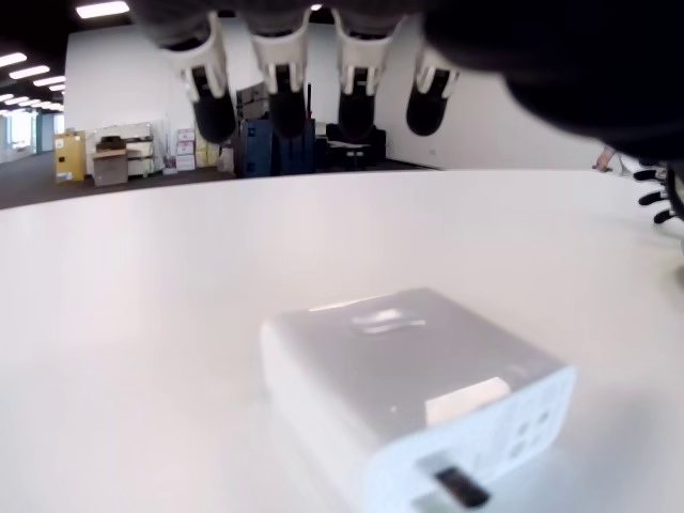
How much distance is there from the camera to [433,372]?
9.5cm

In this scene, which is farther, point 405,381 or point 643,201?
point 643,201

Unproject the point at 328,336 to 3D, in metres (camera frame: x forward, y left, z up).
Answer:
(0.112, 0.003, -0.020)

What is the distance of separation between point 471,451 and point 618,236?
30.5 cm

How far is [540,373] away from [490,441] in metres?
0.019

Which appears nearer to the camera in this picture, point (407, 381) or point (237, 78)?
point (407, 381)

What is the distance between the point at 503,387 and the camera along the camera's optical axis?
0.282 ft

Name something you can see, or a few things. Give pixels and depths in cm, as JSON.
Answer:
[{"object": "charger", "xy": [412, 400], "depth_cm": 8.5}]

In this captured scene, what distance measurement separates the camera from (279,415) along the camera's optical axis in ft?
0.409

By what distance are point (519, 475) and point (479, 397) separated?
0.107ft

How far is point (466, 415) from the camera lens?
7.9cm

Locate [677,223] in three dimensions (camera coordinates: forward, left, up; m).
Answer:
(0.360, -0.361, 0.037)

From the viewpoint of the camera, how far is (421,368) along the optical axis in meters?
0.097

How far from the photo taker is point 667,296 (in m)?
0.188

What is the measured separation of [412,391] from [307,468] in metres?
0.037

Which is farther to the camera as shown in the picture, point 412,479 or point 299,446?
point 299,446

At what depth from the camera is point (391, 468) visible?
0.248 feet

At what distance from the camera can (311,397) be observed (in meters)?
0.095
